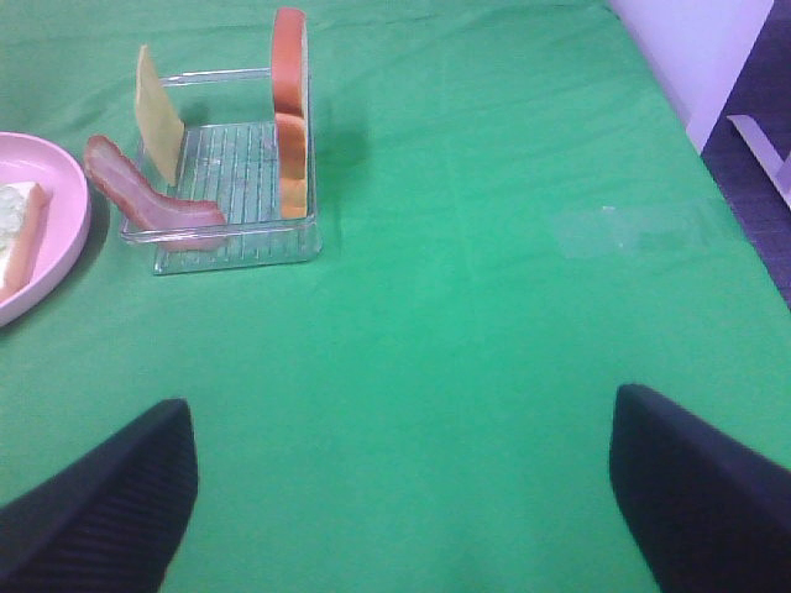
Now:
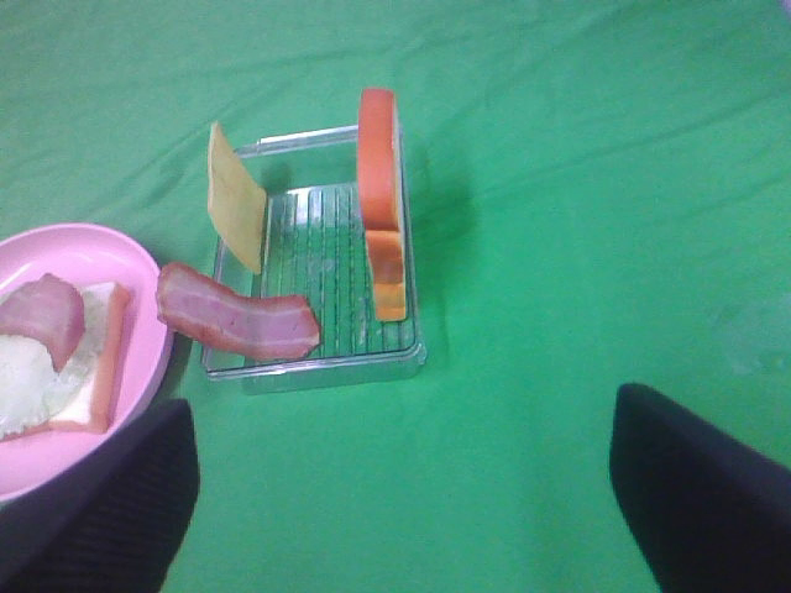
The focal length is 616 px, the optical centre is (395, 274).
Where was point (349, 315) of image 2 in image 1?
[255, 217]
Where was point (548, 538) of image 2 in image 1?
[413, 369]
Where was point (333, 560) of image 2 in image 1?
[229, 392]
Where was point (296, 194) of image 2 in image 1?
[212, 128]
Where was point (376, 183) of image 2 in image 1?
[286, 70]
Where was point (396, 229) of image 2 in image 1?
[301, 116]
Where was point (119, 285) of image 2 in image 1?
[39, 186]
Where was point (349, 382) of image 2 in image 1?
[252, 264]
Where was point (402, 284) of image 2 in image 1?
[304, 180]
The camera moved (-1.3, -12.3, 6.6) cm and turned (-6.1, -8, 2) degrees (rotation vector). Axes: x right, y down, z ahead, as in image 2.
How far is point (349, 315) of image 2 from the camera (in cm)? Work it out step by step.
Same point in image 1: (255, 217)
Lens distortion: small
With the camera's turn undone = (255, 217) rotated by (6.1, 8, -2) degrees = (339, 155)
Parallax in y = 155 - 315 = -160 px
Pixels from centre = 155 - 274 = -119 px
Depth = (focal length × move down - pixels from centre × move ahead) / parallax = (616 × (-12.3) - (-119) × 6.6) / (-160) = (-7576.8 - (-785.4)) / (-160) = -6791.4 / (-160) = 42.4 cm
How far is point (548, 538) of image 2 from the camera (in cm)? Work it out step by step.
Same point in image 1: (413, 369)
Lens distortion: small
With the camera's turn undone = (413, 369) rotated by (6.1, 8, -2) degrees = (502, 301)
Parallax in y = 301 - 538 = -237 px
Pixels from centre = 301 - 274 = 27 px
Depth = (focal length × move down - pixels from centre × move ahead) / parallax = (616 × (-12.3) - 27 × 6.6) / (-237) = (-7576.8 - 178.2) / (-237) = -7755 / (-237) = 32.7 cm
